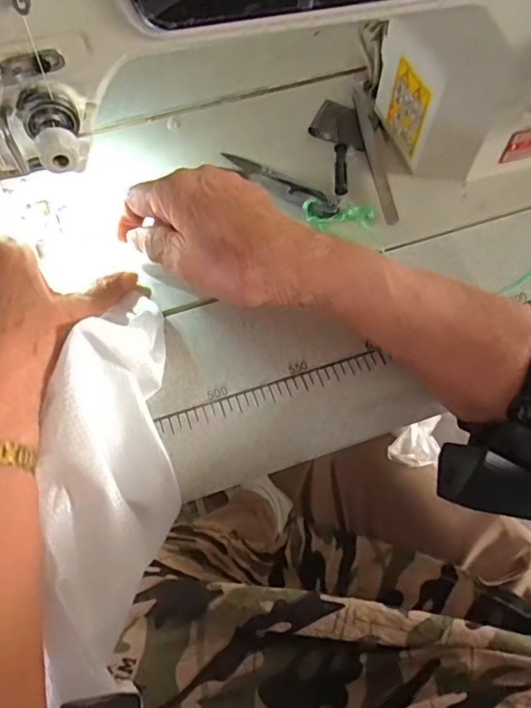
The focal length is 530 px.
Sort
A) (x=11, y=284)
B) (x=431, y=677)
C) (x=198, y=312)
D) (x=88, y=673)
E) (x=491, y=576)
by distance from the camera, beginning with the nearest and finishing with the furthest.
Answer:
1. (x=88, y=673)
2. (x=11, y=284)
3. (x=198, y=312)
4. (x=431, y=677)
5. (x=491, y=576)

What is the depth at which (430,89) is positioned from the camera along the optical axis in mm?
333

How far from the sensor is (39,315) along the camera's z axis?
0.27 meters

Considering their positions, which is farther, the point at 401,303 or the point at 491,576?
the point at 491,576

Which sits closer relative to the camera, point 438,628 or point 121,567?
point 121,567

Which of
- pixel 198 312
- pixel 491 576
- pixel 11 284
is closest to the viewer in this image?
pixel 11 284

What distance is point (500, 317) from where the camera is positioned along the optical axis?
27.0 centimetres

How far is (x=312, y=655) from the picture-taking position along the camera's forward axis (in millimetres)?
399

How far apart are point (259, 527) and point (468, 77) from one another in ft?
1.94

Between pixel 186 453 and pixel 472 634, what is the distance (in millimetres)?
243

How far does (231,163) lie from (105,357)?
185 millimetres

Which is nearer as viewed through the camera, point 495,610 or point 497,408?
point 497,408

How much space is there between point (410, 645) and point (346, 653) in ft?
0.15

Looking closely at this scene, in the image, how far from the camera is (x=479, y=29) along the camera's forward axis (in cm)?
28.4

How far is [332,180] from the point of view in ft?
1.23

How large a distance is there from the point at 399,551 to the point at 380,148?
0.32 m

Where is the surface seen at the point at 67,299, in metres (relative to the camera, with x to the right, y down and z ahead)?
(-0.110, -0.030, 0.294)

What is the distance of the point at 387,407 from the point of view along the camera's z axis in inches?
12.46

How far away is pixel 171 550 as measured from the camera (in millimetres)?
519

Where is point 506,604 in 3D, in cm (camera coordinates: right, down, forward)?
(17.8, 18.5, 39.1)

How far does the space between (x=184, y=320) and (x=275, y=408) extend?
0.264 feet

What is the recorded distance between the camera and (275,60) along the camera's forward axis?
0.45m

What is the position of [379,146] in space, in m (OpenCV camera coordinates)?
(0.084, -0.152, 0.389)
